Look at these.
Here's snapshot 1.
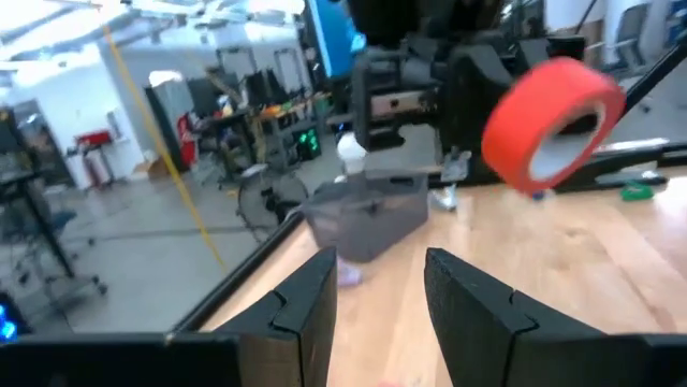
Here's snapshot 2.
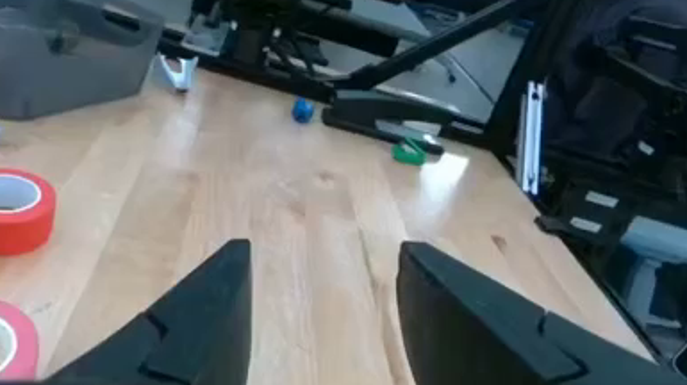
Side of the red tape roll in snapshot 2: left.
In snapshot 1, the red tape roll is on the right.
